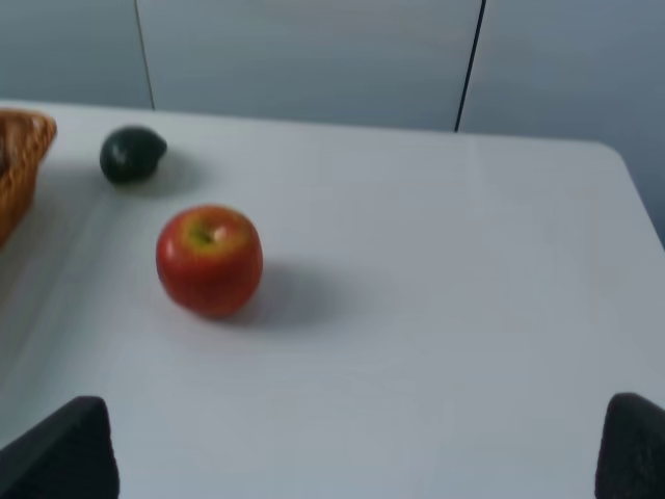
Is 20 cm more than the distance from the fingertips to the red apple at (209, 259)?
no

